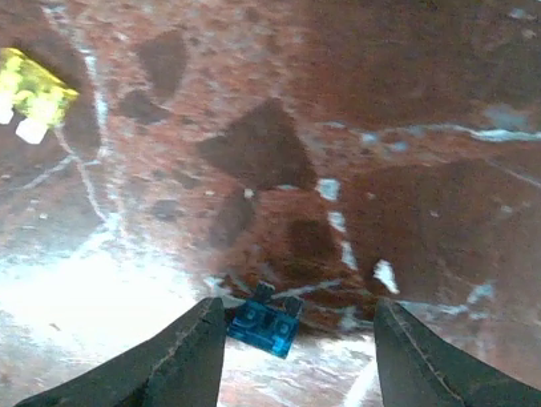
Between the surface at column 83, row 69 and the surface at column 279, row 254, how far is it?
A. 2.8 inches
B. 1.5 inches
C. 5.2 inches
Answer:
A. 2.8 inches
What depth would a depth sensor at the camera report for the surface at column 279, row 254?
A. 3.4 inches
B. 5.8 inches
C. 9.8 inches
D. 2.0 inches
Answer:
B. 5.8 inches
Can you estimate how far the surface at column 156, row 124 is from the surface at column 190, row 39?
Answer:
0.9 inches
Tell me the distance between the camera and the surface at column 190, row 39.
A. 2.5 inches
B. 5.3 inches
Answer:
B. 5.3 inches
